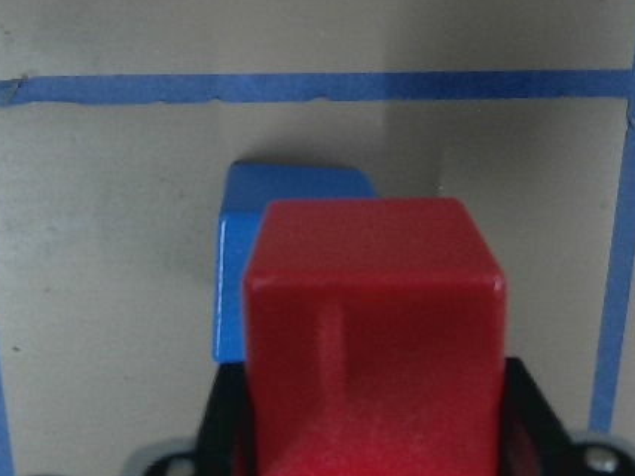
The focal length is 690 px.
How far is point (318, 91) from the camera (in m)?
0.236
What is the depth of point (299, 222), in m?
0.151
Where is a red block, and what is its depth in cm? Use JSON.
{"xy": [375, 296], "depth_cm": 12.5}
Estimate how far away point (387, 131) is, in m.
0.241
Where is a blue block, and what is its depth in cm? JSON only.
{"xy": [252, 185], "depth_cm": 22.0}
